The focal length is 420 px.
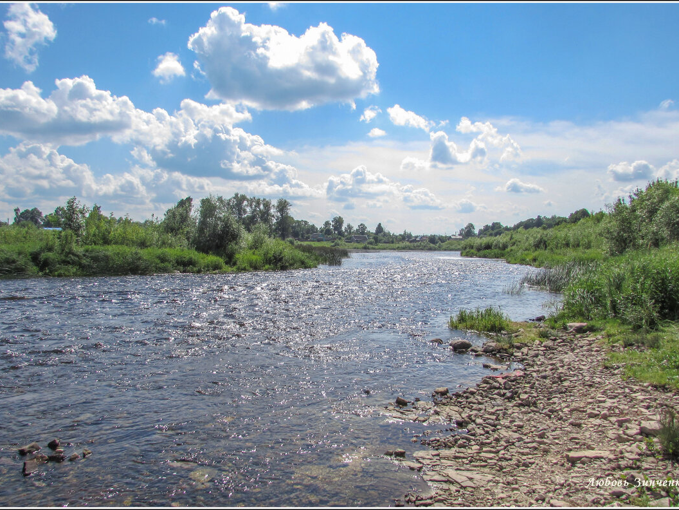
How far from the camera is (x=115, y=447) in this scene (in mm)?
7591

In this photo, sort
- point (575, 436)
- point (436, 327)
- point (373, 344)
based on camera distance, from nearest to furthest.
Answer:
point (575, 436) → point (373, 344) → point (436, 327)

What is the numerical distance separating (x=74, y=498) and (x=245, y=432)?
9.94 feet

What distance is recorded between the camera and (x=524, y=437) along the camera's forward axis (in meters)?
7.82

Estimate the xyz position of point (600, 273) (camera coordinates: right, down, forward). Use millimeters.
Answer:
(11927, 847, 19550)

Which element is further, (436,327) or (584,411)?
(436,327)

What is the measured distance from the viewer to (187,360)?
13017mm

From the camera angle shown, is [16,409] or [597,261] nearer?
[16,409]

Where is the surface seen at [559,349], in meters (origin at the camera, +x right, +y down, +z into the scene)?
(7.08, 3.07, 13.74)

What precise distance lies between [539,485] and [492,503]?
87 cm

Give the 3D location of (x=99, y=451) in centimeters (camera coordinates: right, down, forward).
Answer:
(-436, 356, 745)

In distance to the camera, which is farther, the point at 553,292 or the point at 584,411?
the point at 553,292

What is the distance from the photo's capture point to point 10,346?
14.0m

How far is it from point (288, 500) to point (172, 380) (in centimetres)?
617

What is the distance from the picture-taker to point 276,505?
20.3ft

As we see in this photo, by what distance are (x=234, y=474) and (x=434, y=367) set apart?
24.2ft

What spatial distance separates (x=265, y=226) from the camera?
199 ft

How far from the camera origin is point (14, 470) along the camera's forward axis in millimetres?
6786

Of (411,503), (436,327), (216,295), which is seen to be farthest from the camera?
(216,295)

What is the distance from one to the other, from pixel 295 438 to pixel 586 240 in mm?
54798

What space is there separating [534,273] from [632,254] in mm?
21984

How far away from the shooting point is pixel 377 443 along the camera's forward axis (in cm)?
790

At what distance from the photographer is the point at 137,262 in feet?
136
